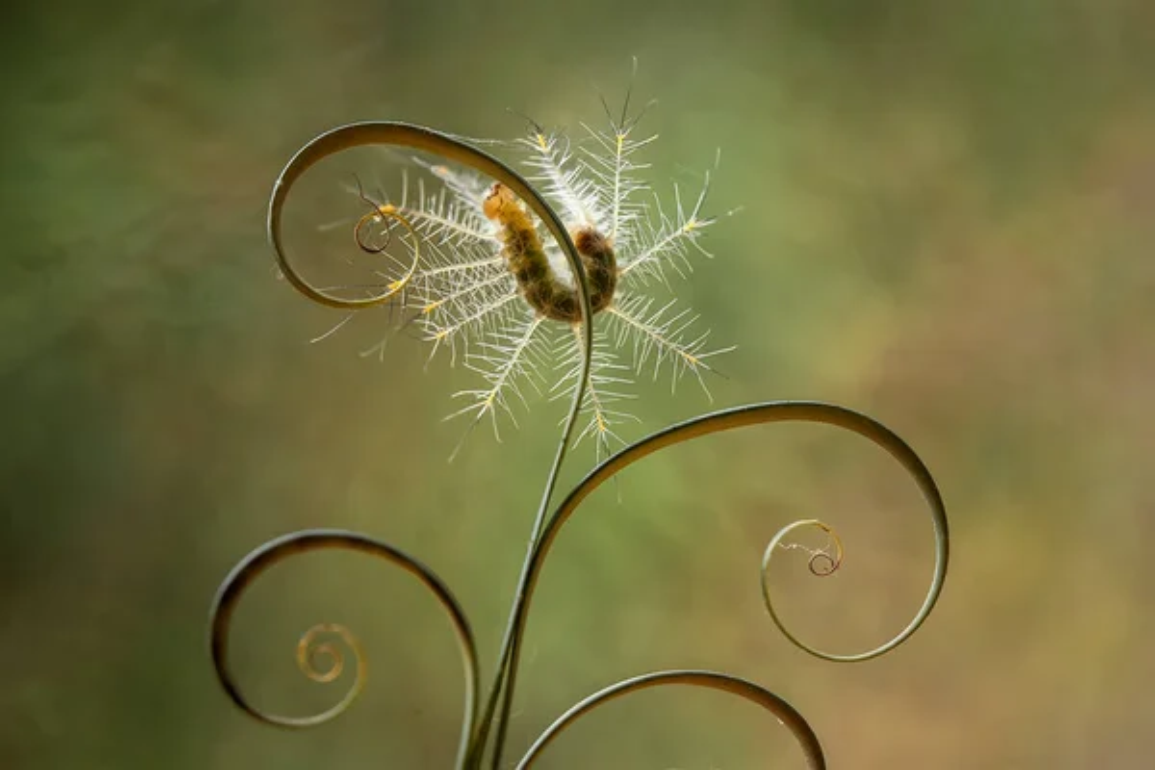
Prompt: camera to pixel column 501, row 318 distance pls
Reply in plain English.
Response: Looking through the camera, pixel column 501, row 318 is about 0.184 metres away.

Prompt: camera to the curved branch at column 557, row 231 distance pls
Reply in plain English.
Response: Looking through the camera, the curved branch at column 557, row 231 is about 0.149 metres away.

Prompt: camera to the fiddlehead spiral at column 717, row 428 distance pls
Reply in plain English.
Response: Looking through the camera, the fiddlehead spiral at column 717, row 428 is about 0.152 metres away.

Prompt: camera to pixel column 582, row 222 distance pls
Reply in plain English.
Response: Looking through the camera, pixel column 582, row 222 is about 0.180 metres away.

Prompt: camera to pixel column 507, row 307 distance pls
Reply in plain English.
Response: Looking through the camera, pixel column 507, row 307 is about 0.183 metres away.

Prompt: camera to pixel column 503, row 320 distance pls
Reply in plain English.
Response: Looking through the camera, pixel column 503, row 320 is about 0.184 metres away.

